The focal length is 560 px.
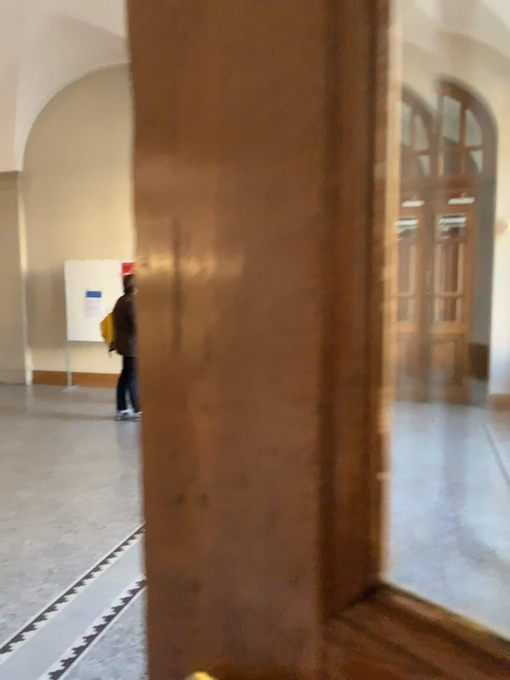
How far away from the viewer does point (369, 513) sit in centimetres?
24

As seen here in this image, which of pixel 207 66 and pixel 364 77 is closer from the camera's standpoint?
pixel 364 77

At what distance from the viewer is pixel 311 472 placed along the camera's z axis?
0.24 meters

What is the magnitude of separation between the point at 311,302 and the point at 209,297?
0.06 meters

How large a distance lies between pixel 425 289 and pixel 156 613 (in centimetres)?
152

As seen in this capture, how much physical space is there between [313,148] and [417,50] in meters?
1.60

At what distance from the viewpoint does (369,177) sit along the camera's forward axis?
0.75ft

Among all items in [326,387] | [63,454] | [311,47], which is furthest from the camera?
[63,454]

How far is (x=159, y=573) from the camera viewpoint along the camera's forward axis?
0.31 m

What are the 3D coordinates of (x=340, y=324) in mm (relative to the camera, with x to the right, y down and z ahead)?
(36, -3, 232)

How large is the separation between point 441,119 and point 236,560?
5.47 ft

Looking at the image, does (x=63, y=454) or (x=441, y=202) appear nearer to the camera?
(x=441, y=202)

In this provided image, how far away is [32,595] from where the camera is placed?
2902mm

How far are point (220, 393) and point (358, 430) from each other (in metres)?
0.07

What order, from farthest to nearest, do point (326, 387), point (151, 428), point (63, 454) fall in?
1. point (63, 454)
2. point (151, 428)
3. point (326, 387)

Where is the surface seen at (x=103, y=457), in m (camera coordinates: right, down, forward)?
(-1.30, 1.08, 4.86)

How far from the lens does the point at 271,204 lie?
24 centimetres

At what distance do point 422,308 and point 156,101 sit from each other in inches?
59.7

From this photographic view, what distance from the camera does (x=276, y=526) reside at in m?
0.25

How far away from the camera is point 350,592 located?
24 centimetres

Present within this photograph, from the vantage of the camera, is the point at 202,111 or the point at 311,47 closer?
the point at 311,47

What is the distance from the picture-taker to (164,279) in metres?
0.30

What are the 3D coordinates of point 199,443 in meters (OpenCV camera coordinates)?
(-0.03, 0.06, 0.29)
